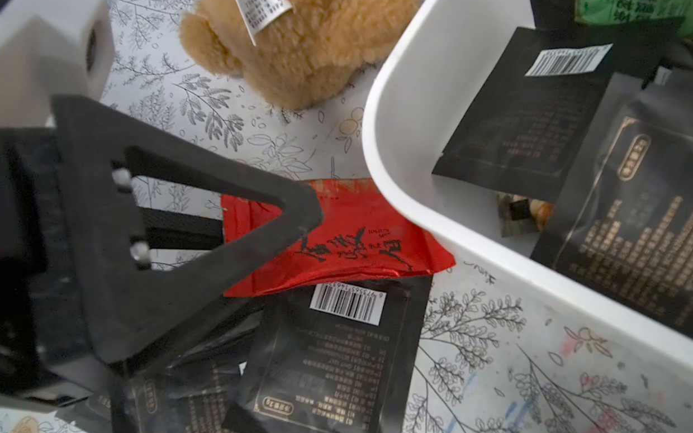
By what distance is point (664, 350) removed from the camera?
0.081 m

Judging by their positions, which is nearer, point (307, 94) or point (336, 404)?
point (336, 404)

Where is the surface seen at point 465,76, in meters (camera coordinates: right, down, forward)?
(0.062, -0.067, 0.195)

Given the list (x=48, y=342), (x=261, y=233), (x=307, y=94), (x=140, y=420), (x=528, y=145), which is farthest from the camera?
(x=307, y=94)

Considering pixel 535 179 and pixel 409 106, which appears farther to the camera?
pixel 409 106

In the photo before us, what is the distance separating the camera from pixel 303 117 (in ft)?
0.876

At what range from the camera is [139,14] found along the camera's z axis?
0.427 metres

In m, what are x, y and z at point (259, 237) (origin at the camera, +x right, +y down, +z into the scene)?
(-0.029, 0.007, 0.133)

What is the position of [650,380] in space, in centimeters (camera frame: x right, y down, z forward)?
(11.7, 5.9, 12.6)

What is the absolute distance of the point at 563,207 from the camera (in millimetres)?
133

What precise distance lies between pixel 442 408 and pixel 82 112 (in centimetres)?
15.9

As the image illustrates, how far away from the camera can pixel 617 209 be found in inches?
4.83

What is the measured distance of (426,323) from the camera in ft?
0.569

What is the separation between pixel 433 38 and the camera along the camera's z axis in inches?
6.66

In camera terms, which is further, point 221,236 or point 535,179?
point 221,236

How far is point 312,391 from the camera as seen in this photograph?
0.558 feet

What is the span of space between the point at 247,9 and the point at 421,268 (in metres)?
0.138

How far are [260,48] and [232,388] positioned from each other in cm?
15.6

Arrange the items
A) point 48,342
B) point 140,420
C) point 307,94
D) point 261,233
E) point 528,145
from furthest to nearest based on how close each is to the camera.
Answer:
1. point 307,94
2. point 140,420
3. point 528,145
4. point 261,233
5. point 48,342

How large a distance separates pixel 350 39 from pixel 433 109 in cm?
5.0

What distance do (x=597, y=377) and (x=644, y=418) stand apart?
0.019 m

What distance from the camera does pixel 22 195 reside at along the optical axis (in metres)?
0.104

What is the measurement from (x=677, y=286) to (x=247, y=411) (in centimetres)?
18.0
